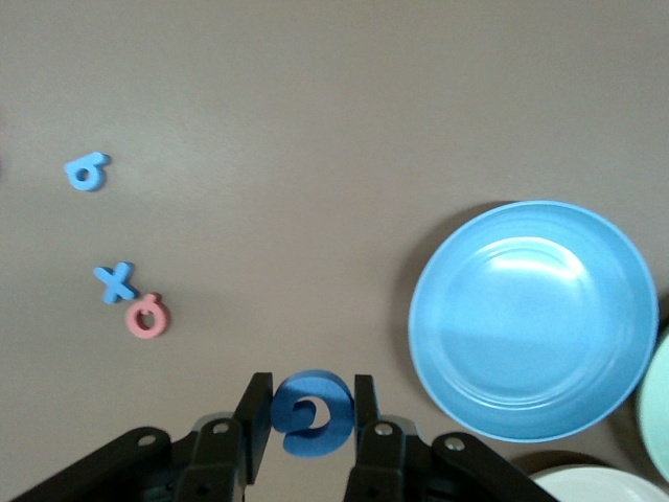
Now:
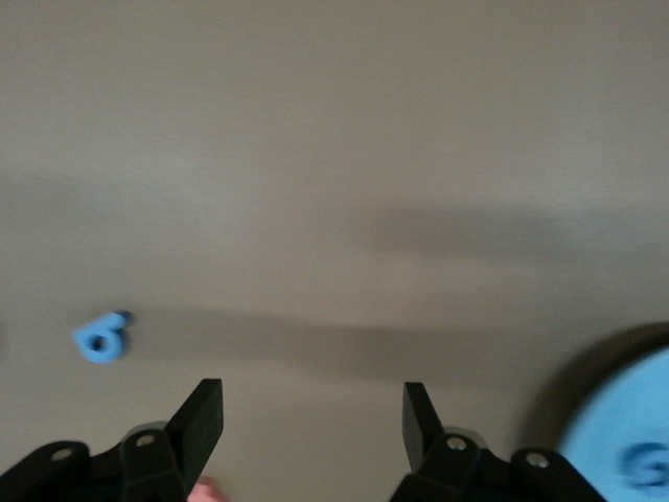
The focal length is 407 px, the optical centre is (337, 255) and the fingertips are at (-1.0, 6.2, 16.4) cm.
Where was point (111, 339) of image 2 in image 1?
[93, 173]
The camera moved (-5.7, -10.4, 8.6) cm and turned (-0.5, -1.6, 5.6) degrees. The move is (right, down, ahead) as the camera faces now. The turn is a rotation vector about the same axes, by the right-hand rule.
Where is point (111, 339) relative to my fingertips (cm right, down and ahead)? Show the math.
In image 1: (93, 173)
Lens distortion: small
Without the rotation = (93, 173) rotated by (0.5, 1.6, -5.6) degrees = (101, 194)
Parallax in y = 194 - 339 = -145 px
Pixels from centre = 194 - 255 = -61 px
Depth = (focal length × move down - pixels from centre × move ahead) / parallax = (407 × (-10.4) - (-61) × 8.6) / (-145) = (-4232.8 - (-524.6)) / (-145) = -3708.2 / (-145) = 25.6 cm
Right of the camera ≈ -14.5 cm
Down from the camera ≈ 5.3 cm
Offset = (right, down, depth) - fingertips = (-14.5, 5.3, 25.6) - (-1.0, 6.2, 16.4) = (-13.5, -0.9, 9.2) cm
Between the fingers? no
